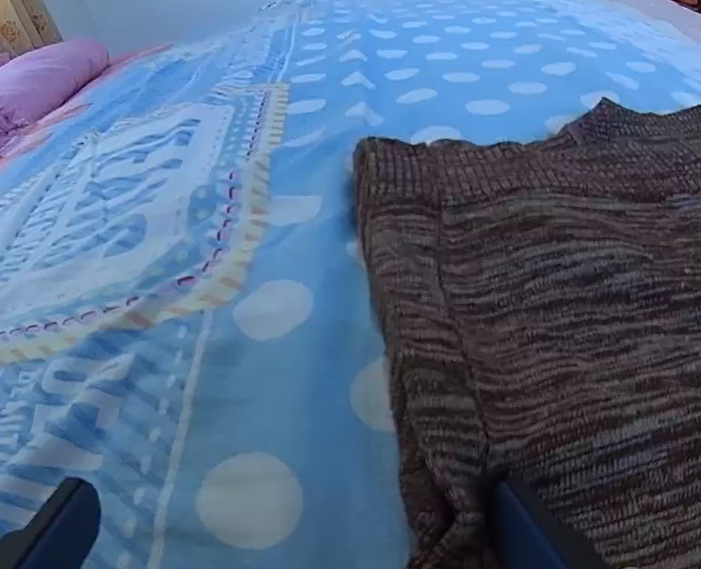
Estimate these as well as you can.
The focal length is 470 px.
Estimate the distance that separates the spot at (184, 545) and the blue dotted blanket @ (242, 425). Use cm. Roughly is fine. Answer: 4 cm
how far away is the brown knitted sweater @ (674, 319) from the camera in this shot
Use cm. Roughly is fine. Answer: 13 cm
Find out if the blue dotted blanket @ (242, 425) is farther than 22 cm from the camera Answer: No
Need depth of the spot at (184, 545) from the camera. Use cm. Roughly is fine. Answer: 10 cm
Can you tell how far the spot at (201, 560) is from the camera? Use cm. Roughly is fine. Answer: 10 cm
What is the depth value of the spot at (583, 477)? Use cm. Roughly is fine. Answer: 10 cm
